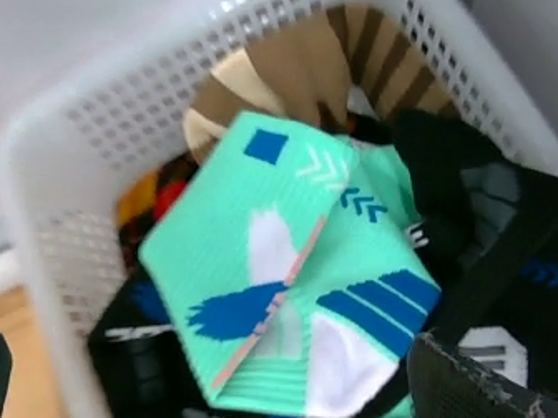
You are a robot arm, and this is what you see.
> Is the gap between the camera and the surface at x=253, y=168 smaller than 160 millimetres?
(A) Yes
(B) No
(B)
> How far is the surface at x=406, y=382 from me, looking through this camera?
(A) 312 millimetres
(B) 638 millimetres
(A)
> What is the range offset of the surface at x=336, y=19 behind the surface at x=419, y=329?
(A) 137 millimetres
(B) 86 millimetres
(B)
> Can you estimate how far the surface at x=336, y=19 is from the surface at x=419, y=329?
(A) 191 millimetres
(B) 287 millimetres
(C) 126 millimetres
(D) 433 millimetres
(A)
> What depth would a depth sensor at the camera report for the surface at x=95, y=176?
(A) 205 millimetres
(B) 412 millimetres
(B)
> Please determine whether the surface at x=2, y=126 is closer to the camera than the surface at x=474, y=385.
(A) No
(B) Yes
(A)
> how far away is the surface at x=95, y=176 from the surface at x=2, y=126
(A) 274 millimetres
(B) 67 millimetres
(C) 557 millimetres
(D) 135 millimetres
(B)
